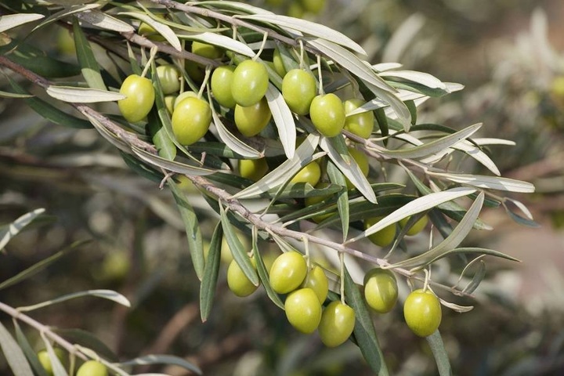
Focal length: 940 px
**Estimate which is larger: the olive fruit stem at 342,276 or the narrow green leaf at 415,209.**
The narrow green leaf.

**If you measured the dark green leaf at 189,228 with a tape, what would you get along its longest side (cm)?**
5.4 centimetres.

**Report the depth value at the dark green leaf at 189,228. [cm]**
48.4 centimetres.

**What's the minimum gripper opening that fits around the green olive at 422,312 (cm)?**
1.8 centimetres.

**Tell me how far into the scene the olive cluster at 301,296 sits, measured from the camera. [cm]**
44.3 centimetres.

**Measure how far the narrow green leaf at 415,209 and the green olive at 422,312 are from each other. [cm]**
4.9 centimetres.

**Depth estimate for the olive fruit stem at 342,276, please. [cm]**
45.7 centimetres.

